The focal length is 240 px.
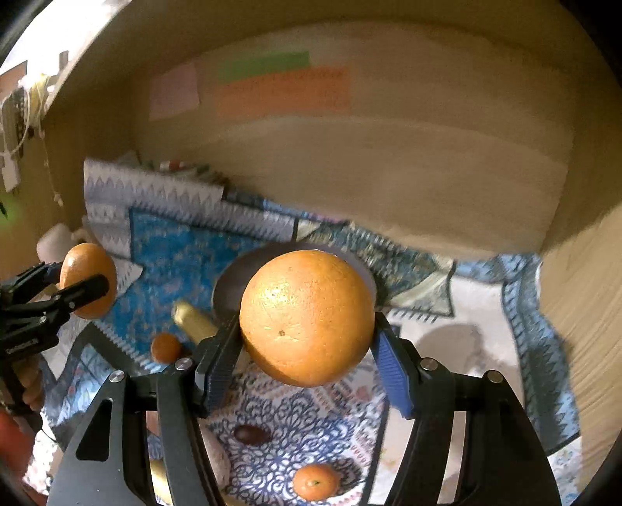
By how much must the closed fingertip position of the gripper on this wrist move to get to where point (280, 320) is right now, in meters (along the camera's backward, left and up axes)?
(0.038, 0.010, 0.012)

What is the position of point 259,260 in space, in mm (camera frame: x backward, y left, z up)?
(-336, 63, -3)

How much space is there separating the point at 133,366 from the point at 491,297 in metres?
0.48

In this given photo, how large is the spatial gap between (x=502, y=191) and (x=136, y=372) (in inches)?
19.47

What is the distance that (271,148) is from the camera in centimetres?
31.7

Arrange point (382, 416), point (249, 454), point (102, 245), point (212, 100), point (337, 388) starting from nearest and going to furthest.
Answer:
point (249, 454), point (382, 416), point (337, 388), point (212, 100), point (102, 245)

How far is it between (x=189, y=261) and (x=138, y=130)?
0.33 metres

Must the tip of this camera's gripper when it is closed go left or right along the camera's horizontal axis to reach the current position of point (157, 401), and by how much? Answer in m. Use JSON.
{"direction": "left", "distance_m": 0.045}

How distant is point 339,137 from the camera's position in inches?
10.78

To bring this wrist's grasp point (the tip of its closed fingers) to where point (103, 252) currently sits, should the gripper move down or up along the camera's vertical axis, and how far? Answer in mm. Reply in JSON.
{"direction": "up", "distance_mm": 41}

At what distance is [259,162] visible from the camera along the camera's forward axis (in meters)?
0.34

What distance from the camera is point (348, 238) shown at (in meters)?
0.35

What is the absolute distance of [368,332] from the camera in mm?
97

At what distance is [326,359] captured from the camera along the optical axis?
0.09m

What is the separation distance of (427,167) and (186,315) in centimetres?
33.2

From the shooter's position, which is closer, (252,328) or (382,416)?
(252,328)

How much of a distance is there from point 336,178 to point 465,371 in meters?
0.28

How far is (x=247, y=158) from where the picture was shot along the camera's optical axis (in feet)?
1.12

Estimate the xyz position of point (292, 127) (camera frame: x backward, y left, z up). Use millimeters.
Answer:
(-286, 16, 174)

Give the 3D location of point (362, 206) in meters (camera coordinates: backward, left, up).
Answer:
(-0.322, -0.080, 0.071)

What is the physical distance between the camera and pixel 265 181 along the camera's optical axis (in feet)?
1.17

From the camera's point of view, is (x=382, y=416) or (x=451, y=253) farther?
(x=451, y=253)

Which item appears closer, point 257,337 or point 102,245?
point 257,337

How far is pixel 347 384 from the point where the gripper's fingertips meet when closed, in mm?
117

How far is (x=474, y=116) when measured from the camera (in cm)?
18.7

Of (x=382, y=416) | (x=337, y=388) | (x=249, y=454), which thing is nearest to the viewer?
(x=249, y=454)

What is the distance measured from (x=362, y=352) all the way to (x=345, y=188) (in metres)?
0.26
